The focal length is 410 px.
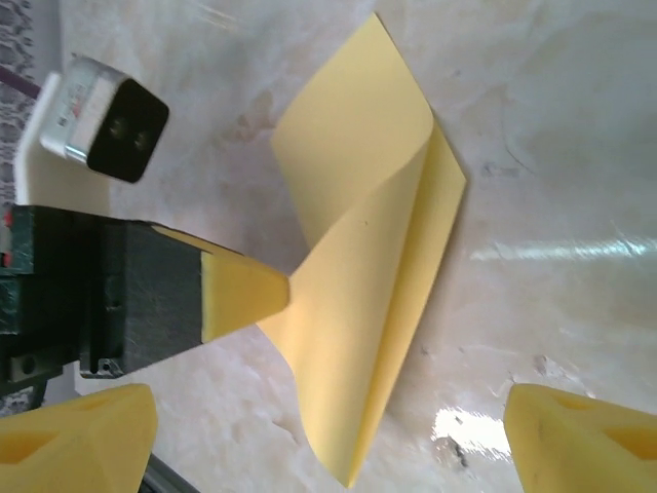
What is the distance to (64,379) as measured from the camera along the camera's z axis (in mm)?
605

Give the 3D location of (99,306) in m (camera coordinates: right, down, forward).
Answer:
(-0.090, 0.022, 0.157)

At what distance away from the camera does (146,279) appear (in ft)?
0.490

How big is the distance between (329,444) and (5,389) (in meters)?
0.116

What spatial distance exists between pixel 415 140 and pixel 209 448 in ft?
0.901

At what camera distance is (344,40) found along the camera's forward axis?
0.658 ft

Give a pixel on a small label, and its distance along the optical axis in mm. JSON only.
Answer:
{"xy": [64, 102], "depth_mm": 155}

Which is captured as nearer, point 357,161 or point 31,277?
point 31,277

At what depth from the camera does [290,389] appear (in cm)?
23.9

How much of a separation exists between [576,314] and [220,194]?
0.760 ft

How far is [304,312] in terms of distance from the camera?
0.169 metres

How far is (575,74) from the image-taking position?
13.0cm

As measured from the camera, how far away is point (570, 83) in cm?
13.1

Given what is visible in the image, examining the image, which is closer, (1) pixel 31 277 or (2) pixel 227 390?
(1) pixel 31 277

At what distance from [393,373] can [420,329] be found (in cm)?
2.2

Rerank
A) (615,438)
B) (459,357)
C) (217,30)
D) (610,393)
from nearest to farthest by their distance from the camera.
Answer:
(615,438) < (610,393) < (459,357) < (217,30)

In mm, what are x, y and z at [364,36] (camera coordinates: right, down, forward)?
(17, -102, 192)

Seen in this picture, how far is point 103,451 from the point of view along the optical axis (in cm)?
7.4
